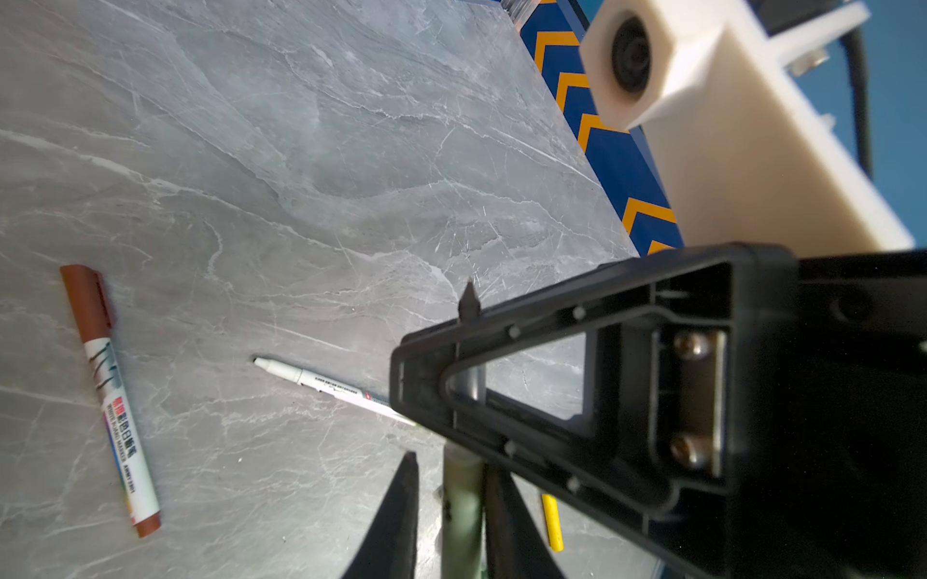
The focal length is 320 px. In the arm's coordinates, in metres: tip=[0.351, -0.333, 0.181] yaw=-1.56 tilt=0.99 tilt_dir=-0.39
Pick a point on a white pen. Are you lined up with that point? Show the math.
White pen: at (304, 377)
Going straight down, the gripper lands at: (330, 449)
Gap right in the picture ≈ -0.026 m
Gap up in the picture ≈ 0.042 m
Picture right, in the arm's axes = (cos(yaw), sin(yaw)) = (cos(-1.56), sin(-1.56)) = (0.011, -1.000)
Picture up, in the arm's axes = (-sin(yaw), cos(yaw)) = (1.000, 0.011)
Move = gap right × picture right + gap up × picture up = -0.026 × (0.011, -1.000) + 0.042 × (1.000, 0.011) = (0.042, 0.026) m
Target = tip + move = (0.351, -0.333) + (0.042, 0.026) = (0.393, -0.307) m
Distance to move = √(0.042² + 0.026²) = 0.049 m
Lined up (within 0.02 m)? 0.049 ≥ 0.02, so no
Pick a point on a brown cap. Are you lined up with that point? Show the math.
Brown cap: at (91, 310)
Going straight down, the gripper lands at: (330, 449)
Gap right in the picture ≈ -0.138 m
Gap up in the picture ≈ 0.066 m
Picture right, in the arm's axes = (cos(yaw), sin(yaw)) = (cos(-1.56), sin(-1.56)) = (0.011, -1.000)
Picture up, in the arm's axes = (-sin(yaw), cos(yaw)) = (1.000, 0.011)
Move = gap right × picture right + gap up × picture up = -0.138 × (0.011, -1.000) + 0.066 × (1.000, 0.011) = (0.064, 0.139) m
Target = tip + move = (0.351, -0.333) + (0.064, 0.139) = (0.415, -0.194) m
Distance to move = √(0.064² + 0.139²) = 0.153 m
Lined up (within 0.02 m)? 0.153 ≥ 0.02, so no
